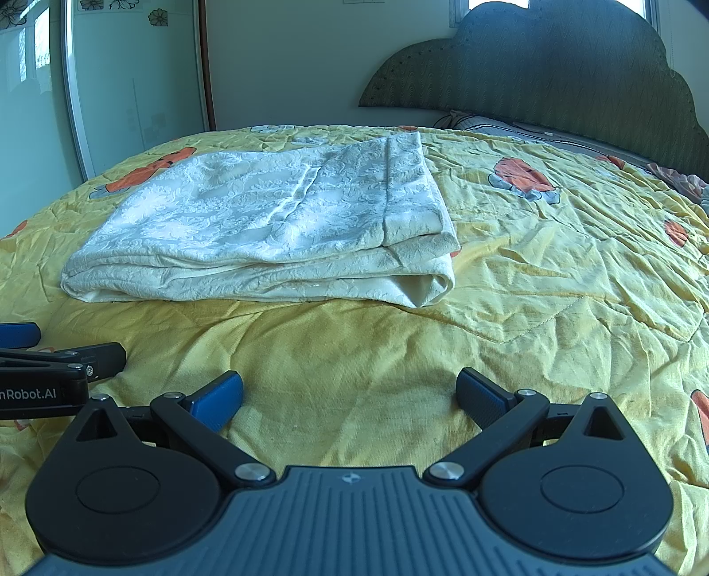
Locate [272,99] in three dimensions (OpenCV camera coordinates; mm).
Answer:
(-353, -900, 1286)

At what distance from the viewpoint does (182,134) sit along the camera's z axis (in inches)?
46.71

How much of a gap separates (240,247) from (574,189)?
42.5 centimetres

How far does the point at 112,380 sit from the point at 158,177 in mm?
231

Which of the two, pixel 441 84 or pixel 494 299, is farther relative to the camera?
pixel 441 84

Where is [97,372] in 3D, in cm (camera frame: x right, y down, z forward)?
(-11.9, 3.6, 12.0)

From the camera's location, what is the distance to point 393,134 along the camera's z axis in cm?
57.8

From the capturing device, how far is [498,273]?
209mm

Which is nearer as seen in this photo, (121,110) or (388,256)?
(388,256)

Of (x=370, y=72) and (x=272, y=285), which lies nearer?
(x=272, y=285)

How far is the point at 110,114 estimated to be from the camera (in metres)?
0.761

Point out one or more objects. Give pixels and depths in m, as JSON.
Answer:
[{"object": "dark scalloped headboard", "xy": [554, 71], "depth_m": 0.944}]

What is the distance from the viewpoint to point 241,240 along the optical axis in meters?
0.194

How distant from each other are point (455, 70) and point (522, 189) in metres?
1.089

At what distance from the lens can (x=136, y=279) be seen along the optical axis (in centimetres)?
17.3

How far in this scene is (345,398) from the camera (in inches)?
5.49

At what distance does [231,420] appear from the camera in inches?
5.10

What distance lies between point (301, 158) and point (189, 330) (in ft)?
0.702
